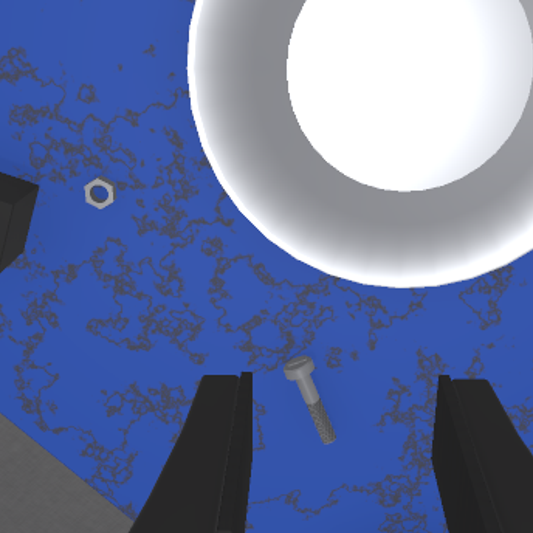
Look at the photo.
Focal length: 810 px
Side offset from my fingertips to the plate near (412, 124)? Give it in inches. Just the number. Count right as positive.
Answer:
1.7
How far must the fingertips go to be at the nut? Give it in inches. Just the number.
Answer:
11.3
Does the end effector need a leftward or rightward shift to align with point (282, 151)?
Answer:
left
